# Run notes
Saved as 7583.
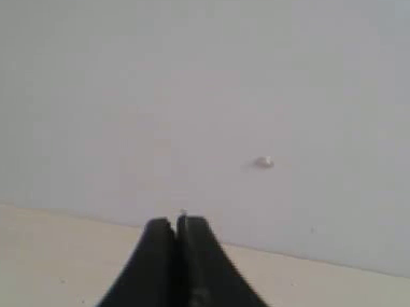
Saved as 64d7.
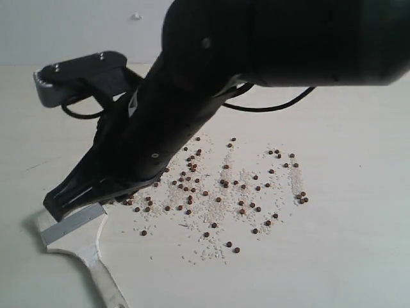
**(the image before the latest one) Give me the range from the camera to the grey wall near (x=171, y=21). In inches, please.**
22.9

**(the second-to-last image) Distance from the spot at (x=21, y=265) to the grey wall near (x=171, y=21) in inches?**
12.3

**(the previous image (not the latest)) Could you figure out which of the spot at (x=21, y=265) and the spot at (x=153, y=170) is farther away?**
spot at (x=153, y=170)

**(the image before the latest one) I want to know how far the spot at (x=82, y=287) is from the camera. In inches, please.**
22.1

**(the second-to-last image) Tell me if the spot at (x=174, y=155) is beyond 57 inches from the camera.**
no

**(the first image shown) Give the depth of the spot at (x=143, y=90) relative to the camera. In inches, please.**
24.3

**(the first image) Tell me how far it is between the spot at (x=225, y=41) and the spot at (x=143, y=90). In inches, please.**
4.4

